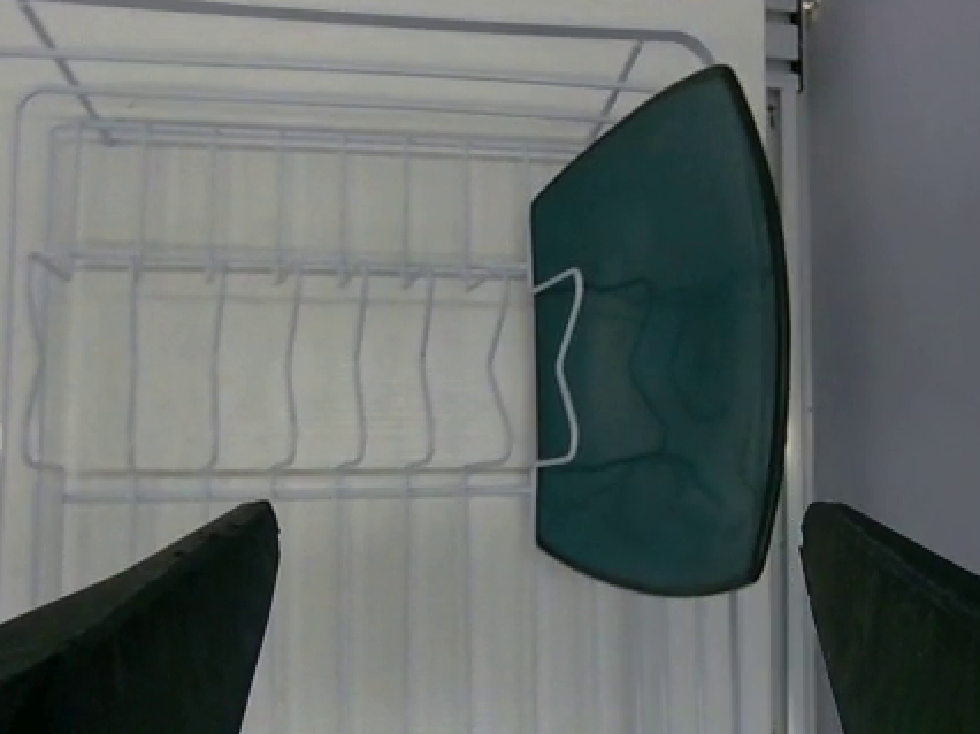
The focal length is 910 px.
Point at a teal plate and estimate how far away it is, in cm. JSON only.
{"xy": [663, 341], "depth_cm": 32.4}
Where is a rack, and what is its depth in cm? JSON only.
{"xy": [295, 261], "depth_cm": 44.3}
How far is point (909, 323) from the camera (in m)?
0.45
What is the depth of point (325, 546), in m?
0.43
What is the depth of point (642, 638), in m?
0.46
